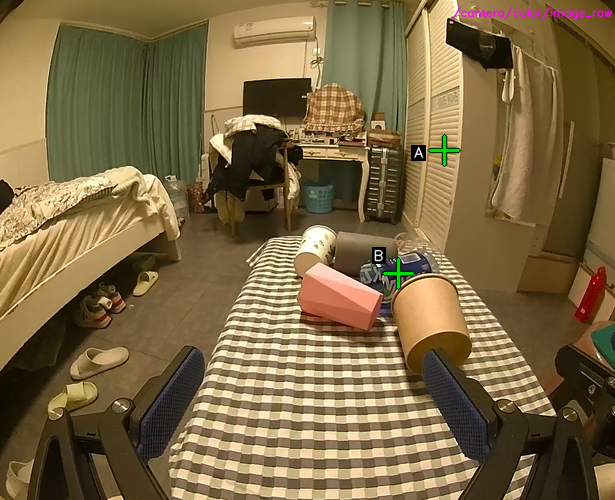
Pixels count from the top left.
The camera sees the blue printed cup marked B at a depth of 0.343m.
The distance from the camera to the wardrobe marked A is 1.448m.
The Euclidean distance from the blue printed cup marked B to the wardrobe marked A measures 1.488m.
